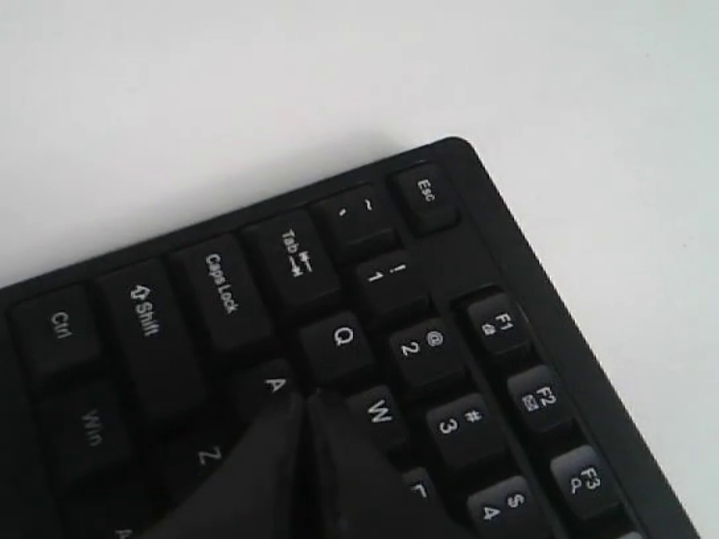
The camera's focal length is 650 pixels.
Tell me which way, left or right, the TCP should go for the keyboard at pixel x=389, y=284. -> right
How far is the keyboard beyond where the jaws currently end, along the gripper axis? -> approx. 4.6 cm
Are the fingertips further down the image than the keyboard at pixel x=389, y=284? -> yes
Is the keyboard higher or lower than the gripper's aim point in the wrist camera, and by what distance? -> up by 2.0 cm
